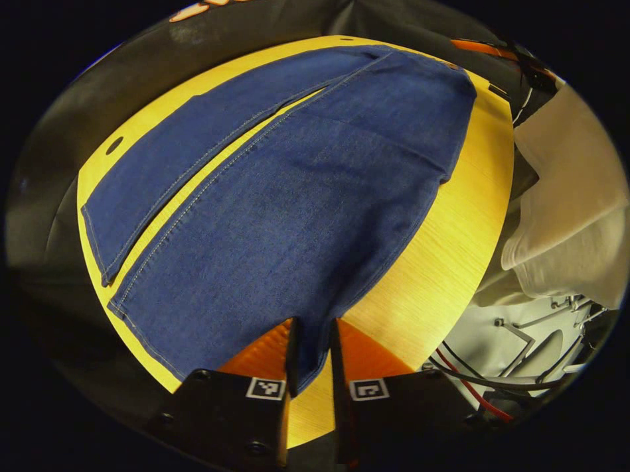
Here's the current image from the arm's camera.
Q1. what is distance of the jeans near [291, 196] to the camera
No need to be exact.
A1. 165 mm

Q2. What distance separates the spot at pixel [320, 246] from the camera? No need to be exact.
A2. 151 mm

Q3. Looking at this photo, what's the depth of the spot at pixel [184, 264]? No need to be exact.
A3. 155 mm

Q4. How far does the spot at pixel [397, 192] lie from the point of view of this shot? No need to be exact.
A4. 157 mm

